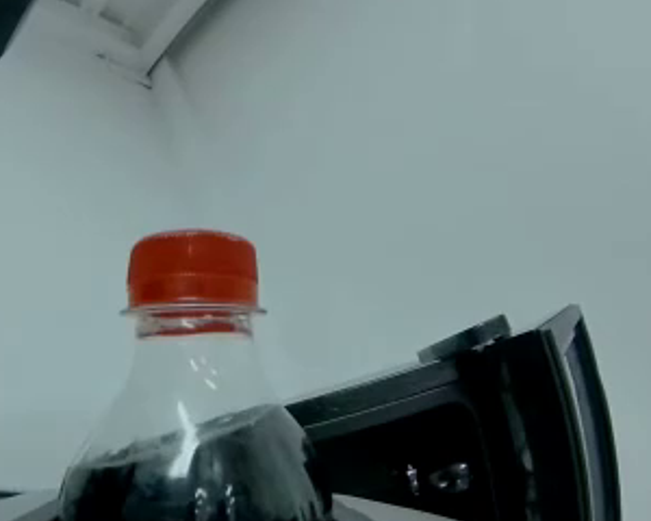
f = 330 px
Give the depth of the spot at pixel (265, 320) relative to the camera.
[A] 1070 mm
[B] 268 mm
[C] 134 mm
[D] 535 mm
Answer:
A
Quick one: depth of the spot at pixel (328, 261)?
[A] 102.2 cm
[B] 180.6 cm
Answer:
A
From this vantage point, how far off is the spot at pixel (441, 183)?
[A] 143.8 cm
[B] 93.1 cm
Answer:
B
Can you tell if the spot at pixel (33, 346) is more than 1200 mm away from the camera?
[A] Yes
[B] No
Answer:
B
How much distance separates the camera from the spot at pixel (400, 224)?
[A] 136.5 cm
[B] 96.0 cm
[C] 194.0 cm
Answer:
B
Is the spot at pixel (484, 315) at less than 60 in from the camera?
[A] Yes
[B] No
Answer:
A
